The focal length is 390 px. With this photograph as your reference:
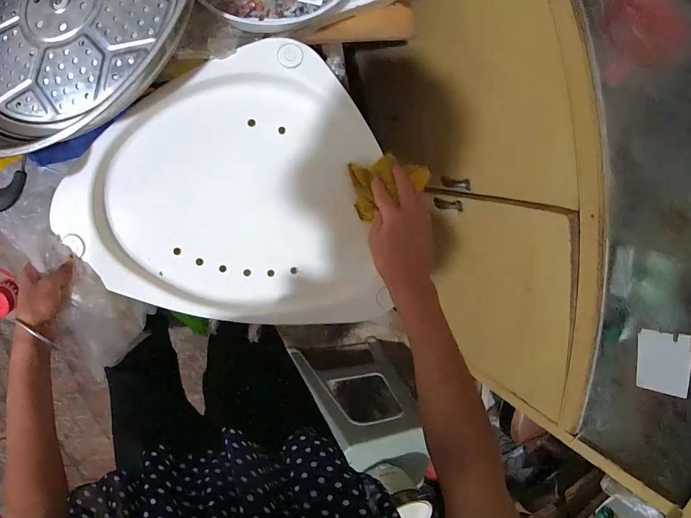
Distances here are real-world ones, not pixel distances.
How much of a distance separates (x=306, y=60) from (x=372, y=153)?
14.5 centimetres

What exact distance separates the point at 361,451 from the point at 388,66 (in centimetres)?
96.8

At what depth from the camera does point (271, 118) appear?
451mm

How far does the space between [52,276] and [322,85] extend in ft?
1.276

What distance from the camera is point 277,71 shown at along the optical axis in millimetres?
413

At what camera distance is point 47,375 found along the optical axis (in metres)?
0.292

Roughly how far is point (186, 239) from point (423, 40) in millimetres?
665

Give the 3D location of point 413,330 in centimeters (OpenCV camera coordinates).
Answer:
(7.3, 7.6, 40.4)

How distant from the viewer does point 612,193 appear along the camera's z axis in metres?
0.436

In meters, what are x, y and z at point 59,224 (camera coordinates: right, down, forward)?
(-0.329, -0.036, 0.357)

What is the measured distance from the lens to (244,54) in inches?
15.37

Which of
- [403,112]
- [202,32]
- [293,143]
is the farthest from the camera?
[403,112]

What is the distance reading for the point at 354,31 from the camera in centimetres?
54.1

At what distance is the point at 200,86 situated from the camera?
0.393m

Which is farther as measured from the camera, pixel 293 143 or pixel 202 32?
pixel 293 143

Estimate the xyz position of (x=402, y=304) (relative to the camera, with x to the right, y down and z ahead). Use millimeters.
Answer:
(62, 49, 416)

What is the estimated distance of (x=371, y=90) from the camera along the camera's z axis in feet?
3.193

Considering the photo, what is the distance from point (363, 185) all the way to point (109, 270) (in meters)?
0.333

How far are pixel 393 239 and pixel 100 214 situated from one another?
1.138 ft

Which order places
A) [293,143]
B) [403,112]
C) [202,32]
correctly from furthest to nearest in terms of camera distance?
[403,112]
[293,143]
[202,32]

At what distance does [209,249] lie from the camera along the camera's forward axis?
46.6 centimetres

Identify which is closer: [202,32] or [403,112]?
[202,32]
